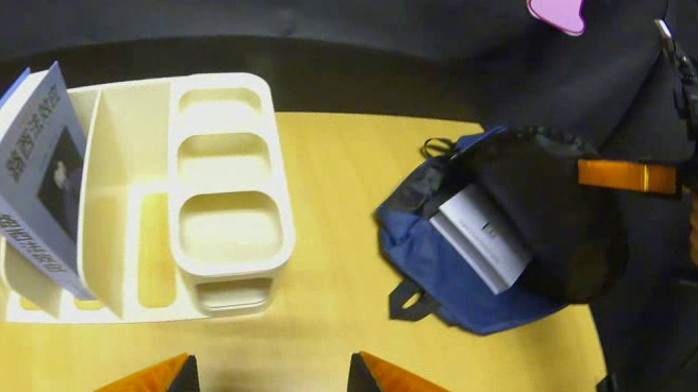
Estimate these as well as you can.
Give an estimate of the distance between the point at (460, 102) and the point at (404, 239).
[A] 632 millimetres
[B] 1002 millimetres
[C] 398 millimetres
C

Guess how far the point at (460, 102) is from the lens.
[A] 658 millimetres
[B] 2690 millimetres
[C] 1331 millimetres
A

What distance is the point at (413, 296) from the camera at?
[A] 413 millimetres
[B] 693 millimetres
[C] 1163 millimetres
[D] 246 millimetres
A

